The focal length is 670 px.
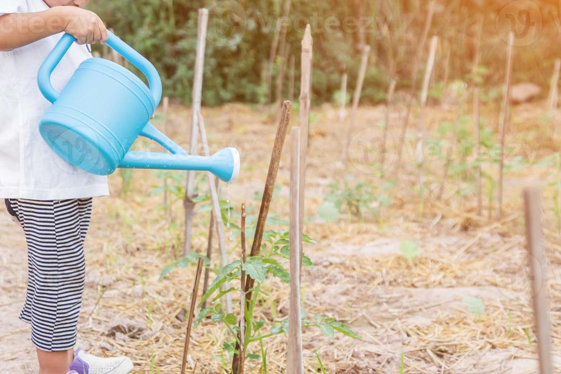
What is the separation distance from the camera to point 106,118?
122 cm

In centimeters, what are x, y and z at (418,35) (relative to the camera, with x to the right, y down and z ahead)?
(145, -159, 700)

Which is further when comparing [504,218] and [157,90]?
[504,218]

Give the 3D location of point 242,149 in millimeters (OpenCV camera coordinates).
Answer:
(-256, -257, 4509)

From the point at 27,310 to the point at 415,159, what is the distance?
292cm

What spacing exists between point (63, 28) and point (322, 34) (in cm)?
547

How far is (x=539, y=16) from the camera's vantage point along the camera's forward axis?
6.88 meters

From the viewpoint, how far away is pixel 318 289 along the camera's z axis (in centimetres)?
225

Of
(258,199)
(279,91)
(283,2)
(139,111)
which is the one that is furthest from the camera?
(283,2)

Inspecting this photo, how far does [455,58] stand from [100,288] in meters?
5.66

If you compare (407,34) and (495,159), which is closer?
(495,159)

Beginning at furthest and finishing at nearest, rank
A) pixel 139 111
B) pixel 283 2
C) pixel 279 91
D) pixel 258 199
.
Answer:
1. pixel 283 2
2. pixel 279 91
3. pixel 258 199
4. pixel 139 111

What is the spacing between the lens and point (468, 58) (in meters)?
7.05

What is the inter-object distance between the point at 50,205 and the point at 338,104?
4978 millimetres

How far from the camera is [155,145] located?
3.56 m

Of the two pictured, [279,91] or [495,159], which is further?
[279,91]

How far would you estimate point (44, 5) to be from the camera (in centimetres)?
140

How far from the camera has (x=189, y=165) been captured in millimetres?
1227

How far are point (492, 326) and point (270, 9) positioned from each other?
14.9 ft

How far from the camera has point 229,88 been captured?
6.18 m

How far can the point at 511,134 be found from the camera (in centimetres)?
518

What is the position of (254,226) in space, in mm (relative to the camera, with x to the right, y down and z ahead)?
(-66, 99, 1684)

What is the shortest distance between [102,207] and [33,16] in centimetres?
202
